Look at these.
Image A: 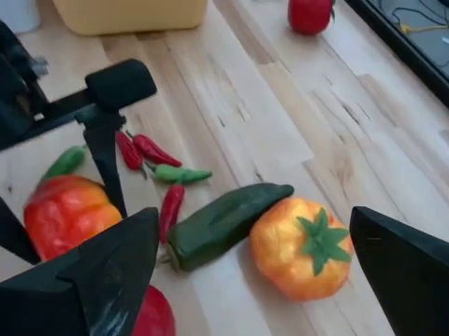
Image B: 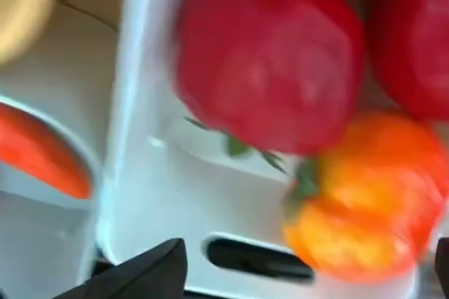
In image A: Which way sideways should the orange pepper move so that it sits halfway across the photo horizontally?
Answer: Right.
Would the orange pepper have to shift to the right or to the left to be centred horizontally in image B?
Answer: Left.
